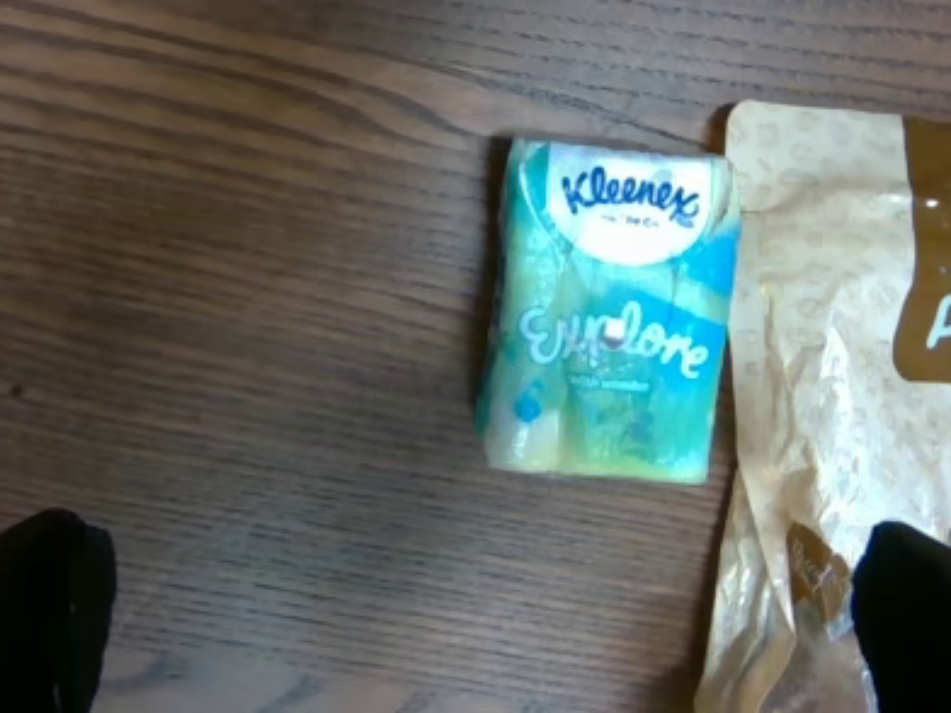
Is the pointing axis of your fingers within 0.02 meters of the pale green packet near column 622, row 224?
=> no
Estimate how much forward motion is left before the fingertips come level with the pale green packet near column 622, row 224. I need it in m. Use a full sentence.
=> Depth-wise, along the approach, the pale green packet near column 622, row 224 lies in front of the fingers by 0.09 meters.
